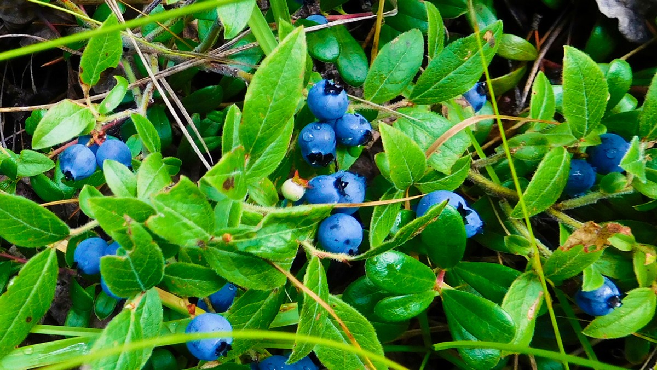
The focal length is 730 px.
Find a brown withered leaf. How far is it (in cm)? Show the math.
Pixel: (594, 236)
Opposite edges: (559, 247), (628, 227)
Size in the image = sqrt((628 - 559)**2 + (247 - 227)**2) = 72 px
Actual size ~ 1.6 cm
Distance = focal length * actual size / size in the image = 730 * 1.6 / 72 = 16.2 cm
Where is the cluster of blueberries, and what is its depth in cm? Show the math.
Pixel: (330, 125)
Opposite edges: (324, 166), (337, 84)
Size in the image = sqrt((337 - 324)**2 + (166 - 84)**2) = 83 px
Actual size ~ 1.7 cm
Distance = focal length * actual size / size in the image = 730 * 1.7 / 83 = 15.0 cm
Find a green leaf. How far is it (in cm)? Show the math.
Pixel: (272, 102)
Opposite edges: (250, 178), (296, 28)
Size in the image = sqrt((296 - 250)**2 + (178 - 28)**2) = 157 px
Actual size ~ 2.9 cm
Distance = focal length * actual size / size in the image = 730 * 2.9 / 157 = 13.5 cm
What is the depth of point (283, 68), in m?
0.134
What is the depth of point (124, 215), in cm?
12.6
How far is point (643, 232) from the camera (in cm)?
17.9
